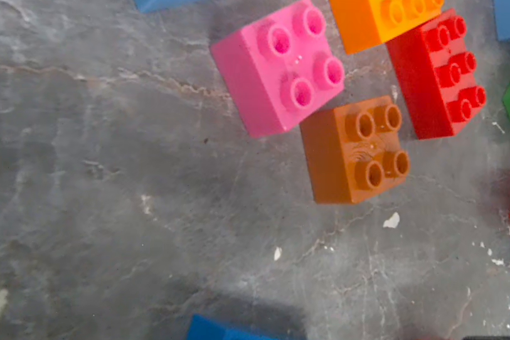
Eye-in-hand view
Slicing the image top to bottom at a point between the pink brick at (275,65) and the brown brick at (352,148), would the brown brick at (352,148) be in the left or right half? right
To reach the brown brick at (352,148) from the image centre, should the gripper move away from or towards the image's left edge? away from
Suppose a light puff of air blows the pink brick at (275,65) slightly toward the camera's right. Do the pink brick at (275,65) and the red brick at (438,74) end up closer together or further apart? closer together
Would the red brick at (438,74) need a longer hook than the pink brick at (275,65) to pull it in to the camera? yes
